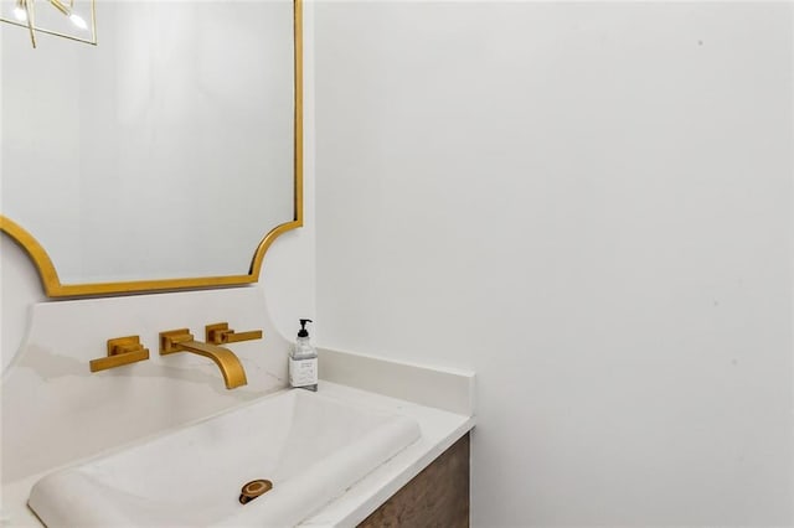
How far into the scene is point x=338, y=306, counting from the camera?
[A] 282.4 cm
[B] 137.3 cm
B
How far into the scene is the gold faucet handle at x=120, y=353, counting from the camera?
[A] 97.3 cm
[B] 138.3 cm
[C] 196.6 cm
A
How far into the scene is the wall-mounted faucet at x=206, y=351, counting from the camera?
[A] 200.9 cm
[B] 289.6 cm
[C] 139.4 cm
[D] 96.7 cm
D
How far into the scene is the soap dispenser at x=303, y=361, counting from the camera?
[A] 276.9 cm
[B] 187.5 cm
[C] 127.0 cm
C
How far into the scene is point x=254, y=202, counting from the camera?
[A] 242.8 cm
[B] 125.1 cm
B
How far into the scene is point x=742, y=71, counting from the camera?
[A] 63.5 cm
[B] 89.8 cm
B
